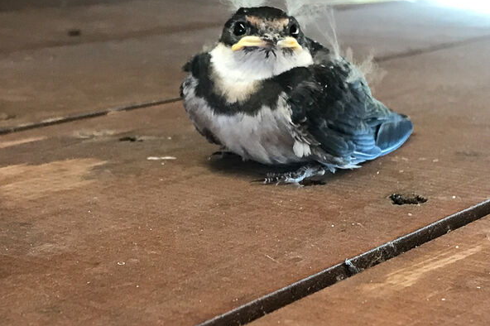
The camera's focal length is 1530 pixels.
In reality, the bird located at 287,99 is 5.6 cm wide.
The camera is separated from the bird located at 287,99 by 55.6 cm.
